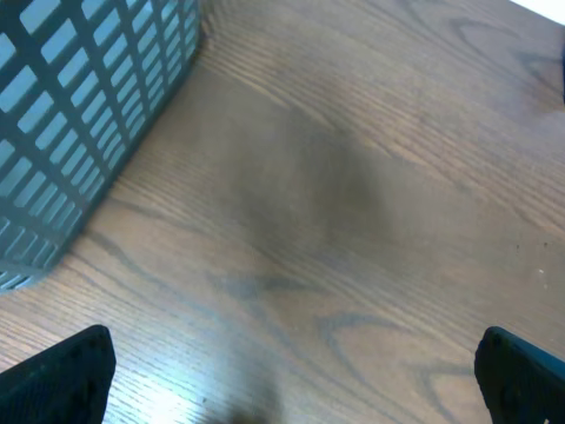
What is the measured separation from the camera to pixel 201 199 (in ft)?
1.356

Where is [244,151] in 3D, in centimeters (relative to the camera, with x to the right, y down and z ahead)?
(-4.3, -6.9, 43.6)

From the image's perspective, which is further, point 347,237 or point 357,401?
point 347,237

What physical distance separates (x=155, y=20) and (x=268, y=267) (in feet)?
0.806

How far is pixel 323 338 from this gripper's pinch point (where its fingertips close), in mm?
306

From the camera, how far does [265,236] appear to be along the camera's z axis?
1.342 ft

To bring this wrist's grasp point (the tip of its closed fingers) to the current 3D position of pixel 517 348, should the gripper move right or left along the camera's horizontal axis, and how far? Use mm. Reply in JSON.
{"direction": "right", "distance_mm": 49}

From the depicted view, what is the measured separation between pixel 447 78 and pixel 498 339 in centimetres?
49.9

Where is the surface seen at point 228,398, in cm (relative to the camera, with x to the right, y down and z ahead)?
(-5.0, 17.5, 35.8)

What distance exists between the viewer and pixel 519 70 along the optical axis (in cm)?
52.7

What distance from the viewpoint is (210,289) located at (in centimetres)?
38.6

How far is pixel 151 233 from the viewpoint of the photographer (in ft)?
1.299

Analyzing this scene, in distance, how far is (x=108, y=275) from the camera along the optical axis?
0.379 m

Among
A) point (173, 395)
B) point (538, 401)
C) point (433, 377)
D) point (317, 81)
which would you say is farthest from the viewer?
point (317, 81)

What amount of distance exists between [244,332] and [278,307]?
0.041m

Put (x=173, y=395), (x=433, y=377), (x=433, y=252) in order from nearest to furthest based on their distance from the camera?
(x=173, y=395), (x=433, y=377), (x=433, y=252)

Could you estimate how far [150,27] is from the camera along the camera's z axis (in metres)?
0.297

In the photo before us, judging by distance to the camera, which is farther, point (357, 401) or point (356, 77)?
point (356, 77)

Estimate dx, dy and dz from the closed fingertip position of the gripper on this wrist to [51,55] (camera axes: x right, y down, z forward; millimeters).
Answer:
(-128, -119, 116)

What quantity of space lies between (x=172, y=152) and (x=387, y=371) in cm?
32.4

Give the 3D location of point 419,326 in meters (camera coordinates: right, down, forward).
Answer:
(0.145, 0.121, 0.400)

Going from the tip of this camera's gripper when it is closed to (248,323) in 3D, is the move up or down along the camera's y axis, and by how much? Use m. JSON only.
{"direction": "down", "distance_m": 0.076}

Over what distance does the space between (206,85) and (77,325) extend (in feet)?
0.960

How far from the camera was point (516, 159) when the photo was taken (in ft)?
1.572

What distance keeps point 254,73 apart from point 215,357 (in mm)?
327

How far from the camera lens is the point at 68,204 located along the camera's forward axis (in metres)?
0.321
